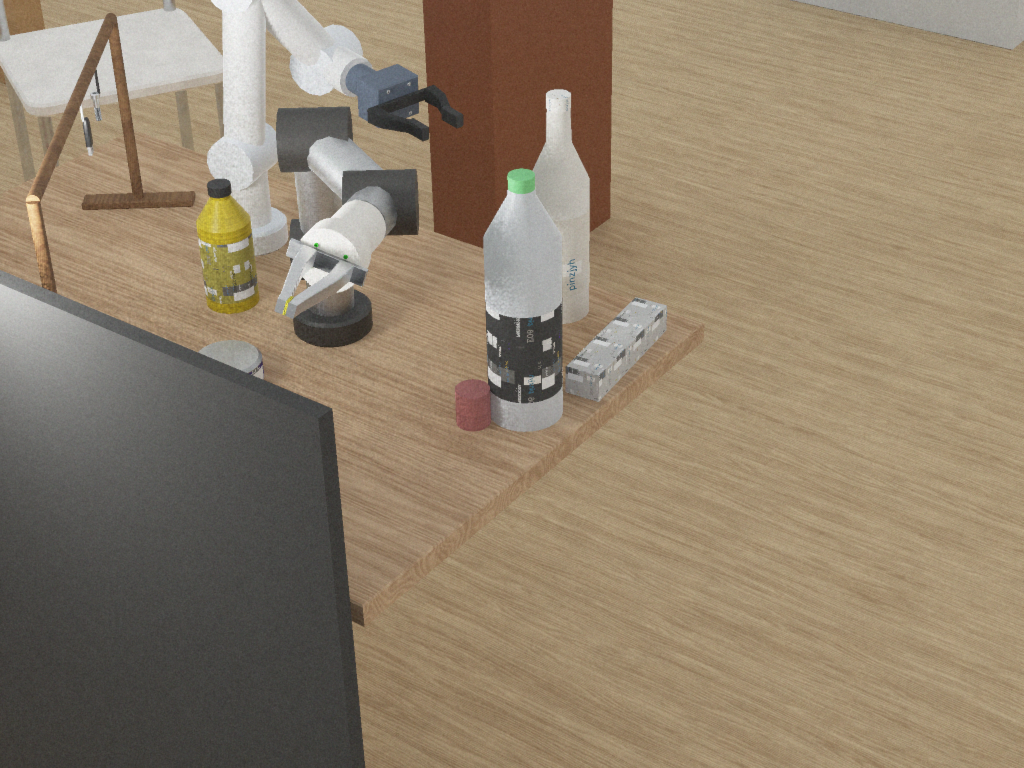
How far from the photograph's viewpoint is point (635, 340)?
216.0cm

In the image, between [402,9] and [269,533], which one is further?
[402,9]

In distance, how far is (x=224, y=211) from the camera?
2.236 meters

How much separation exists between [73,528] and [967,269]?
2470 millimetres

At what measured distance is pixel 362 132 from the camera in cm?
456.5

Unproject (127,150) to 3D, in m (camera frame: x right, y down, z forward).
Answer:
(-0.547, -0.332, 2.512)

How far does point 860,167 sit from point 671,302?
816 millimetres

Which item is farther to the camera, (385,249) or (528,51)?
(528,51)

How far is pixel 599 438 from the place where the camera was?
3389 millimetres

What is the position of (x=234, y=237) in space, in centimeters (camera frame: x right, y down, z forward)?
(-35.3, -18.6, 224.4)

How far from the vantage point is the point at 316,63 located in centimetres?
236.2

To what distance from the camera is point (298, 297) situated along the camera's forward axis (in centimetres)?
178.4

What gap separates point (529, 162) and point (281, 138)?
1.747 m

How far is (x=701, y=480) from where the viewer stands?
326.9 cm

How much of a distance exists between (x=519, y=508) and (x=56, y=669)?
1188 mm

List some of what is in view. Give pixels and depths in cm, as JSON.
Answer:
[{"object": "cylinder", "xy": [473, 405], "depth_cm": 204.4}]

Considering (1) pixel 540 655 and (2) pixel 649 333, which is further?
(1) pixel 540 655

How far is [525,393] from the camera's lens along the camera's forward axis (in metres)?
2.032
